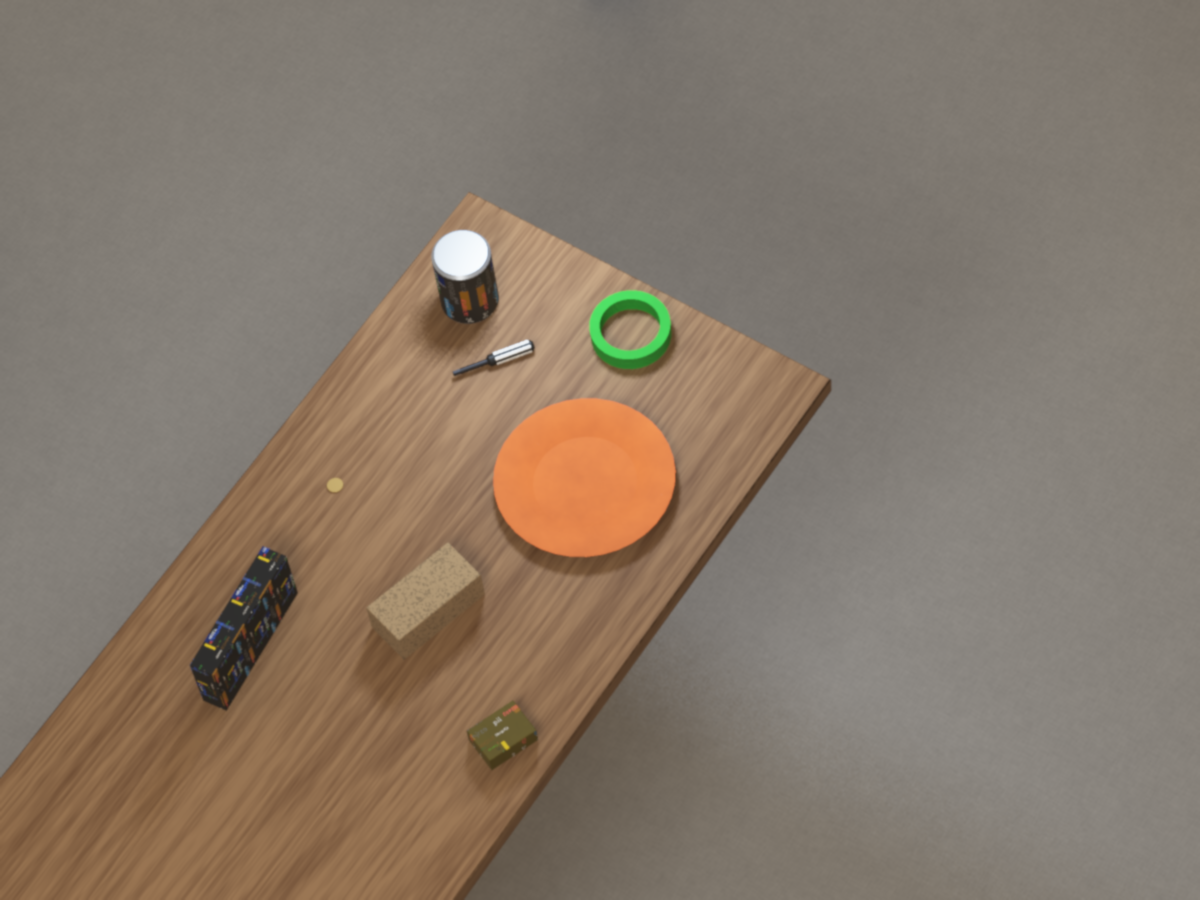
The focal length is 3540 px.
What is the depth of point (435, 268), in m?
4.377
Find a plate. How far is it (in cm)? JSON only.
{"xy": [584, 477], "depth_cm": 432.9}
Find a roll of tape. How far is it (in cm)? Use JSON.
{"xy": [627, 303], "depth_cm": 444.0}
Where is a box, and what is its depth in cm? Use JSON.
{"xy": [502, 735], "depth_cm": 413.5}
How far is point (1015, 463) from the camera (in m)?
5.386
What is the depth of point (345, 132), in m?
5.792
